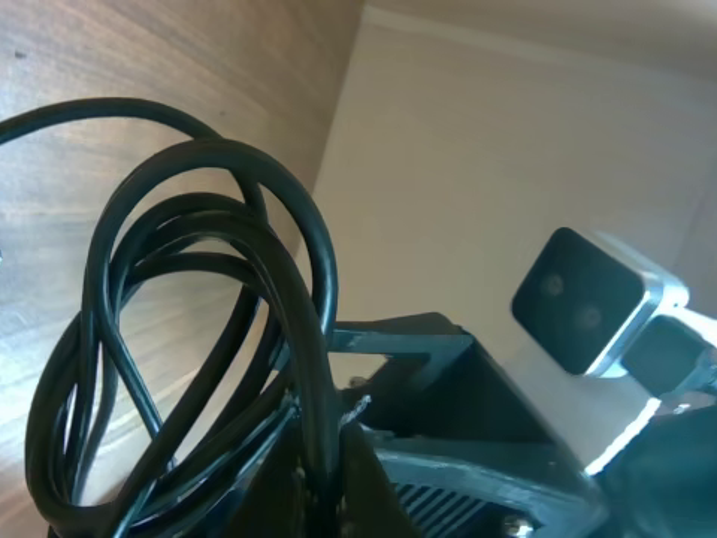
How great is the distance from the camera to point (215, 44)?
45.5 centimetres

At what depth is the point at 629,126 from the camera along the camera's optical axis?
837mm

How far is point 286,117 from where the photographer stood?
68.4cm

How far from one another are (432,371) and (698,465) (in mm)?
109

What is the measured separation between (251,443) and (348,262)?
2.764 ft

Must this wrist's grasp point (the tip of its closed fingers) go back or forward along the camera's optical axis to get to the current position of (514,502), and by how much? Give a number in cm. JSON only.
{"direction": "forward", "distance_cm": 4.4}

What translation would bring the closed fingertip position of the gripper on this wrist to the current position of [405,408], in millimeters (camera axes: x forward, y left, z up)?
(100, -26, -22)

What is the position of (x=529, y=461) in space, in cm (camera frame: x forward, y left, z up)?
(14.4, -5.0, -5.6)

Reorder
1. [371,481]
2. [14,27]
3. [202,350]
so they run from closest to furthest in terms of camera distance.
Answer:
1. [371,481]
2. [14,27]
3. [202,350]

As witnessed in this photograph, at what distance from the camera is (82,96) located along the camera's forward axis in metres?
0.319

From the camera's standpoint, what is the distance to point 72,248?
353 mm

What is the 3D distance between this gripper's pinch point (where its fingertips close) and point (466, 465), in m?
0.055

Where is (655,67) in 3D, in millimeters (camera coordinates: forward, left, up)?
(815, -481, 327)

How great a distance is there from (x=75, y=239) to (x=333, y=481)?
355mm

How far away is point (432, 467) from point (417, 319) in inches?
2.75

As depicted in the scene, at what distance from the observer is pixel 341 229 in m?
0.944

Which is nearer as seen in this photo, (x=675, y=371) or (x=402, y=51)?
(x=675, y=371)

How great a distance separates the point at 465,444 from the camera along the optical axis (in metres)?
0.138

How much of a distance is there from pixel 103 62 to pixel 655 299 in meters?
0.356

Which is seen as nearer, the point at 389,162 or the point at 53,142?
the point at 53,142

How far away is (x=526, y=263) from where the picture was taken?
2.924 feet

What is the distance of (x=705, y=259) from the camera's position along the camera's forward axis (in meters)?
0.845

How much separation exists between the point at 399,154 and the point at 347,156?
0.099m

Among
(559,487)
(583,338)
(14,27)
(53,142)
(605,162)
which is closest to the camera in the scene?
(559,487)

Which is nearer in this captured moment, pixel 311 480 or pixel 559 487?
pixel 311 480

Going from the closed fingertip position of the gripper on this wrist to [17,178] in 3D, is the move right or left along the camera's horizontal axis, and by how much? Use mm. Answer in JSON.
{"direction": "left", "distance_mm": 206}

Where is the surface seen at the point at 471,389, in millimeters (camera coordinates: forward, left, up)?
(186, -42, -45)
